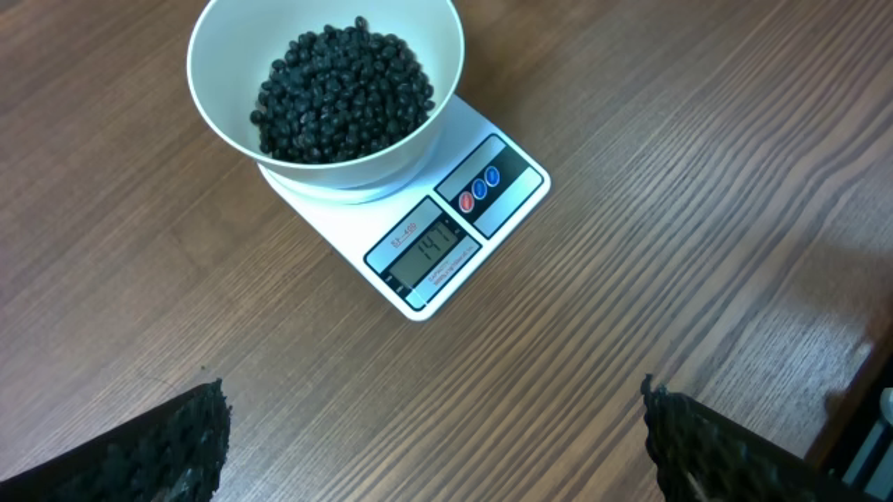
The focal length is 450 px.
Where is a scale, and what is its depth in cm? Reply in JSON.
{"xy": [416, 227], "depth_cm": 32.5}
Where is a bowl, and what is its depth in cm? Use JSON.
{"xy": [246, 28], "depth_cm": 30.5}
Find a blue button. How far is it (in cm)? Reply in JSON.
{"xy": [479, 187], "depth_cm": 33.7}
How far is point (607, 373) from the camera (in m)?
0.319
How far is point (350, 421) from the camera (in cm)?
30.6
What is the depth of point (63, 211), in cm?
34.8
